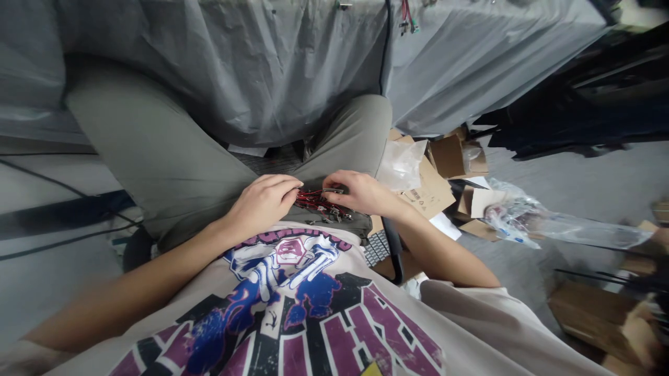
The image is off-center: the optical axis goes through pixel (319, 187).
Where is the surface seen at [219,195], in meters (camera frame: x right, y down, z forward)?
(-0.192, 0.021, 0.317)

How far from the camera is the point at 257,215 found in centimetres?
23.1

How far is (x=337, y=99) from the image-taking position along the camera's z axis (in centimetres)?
44.1

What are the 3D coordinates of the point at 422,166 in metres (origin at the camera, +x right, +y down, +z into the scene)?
(0.509, -0.139, 0.817)

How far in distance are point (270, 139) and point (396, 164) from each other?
1.771 feet

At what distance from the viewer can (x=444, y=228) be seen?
114.6 centimetres

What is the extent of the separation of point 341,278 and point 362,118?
0.402 m

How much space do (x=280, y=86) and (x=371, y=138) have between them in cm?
22.5

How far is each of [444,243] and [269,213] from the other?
273 mm

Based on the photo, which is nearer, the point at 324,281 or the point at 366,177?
the point at 324,281

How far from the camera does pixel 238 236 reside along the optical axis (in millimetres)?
223

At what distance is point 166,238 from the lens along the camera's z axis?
290 mm

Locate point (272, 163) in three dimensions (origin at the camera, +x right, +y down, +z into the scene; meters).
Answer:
(-0.250, -0.164, 0.868)

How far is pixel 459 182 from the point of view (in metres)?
1.272

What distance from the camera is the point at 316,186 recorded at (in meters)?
0.352

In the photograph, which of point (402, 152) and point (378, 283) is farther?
point (402, 152)

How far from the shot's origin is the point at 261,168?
2.785 feet

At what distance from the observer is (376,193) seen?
24.8cm

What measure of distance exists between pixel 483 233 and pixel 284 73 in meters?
1.700

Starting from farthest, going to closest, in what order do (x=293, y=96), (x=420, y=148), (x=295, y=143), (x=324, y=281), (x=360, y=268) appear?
(x=295, y=143) > (x=420, y=148) > (x=293, y=96) > (x=360, y=268) > (x=324, y=281)

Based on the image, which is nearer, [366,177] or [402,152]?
[366,177]

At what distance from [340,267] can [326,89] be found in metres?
0.462

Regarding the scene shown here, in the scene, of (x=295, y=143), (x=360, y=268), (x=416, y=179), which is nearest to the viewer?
(x=360, y=268)
